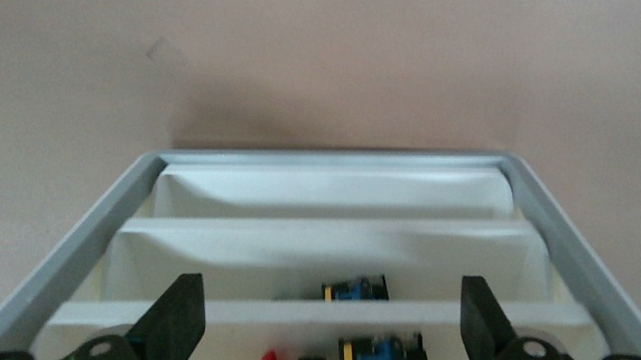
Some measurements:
1. Along the approach direction, how far is the drawer at (335, 199) past the fingertips? Reply in plain English.
About 161 millimetres, forward only.
2. Is the drawer at (335, 199) on the gripper's line, within 20 millimetres?
Yes
